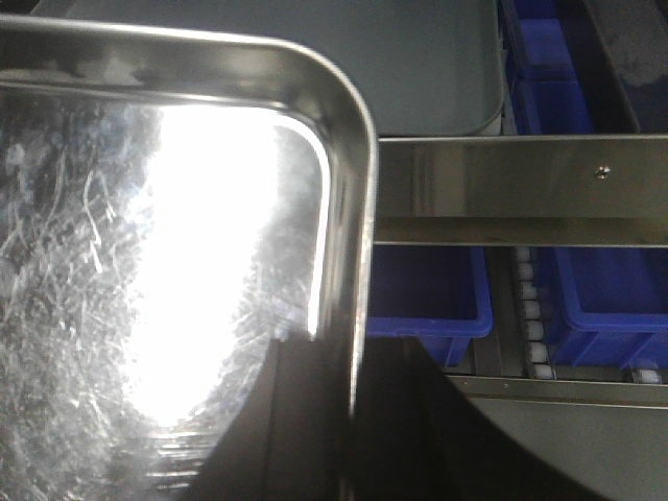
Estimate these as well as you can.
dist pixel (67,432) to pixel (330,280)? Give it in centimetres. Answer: 8.5 centimetres.
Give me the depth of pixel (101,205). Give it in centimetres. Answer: 15.6 centimetres.
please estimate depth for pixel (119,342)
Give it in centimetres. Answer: 15.0 centimetres.
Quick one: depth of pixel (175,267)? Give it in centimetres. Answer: 15.3 centimetres.
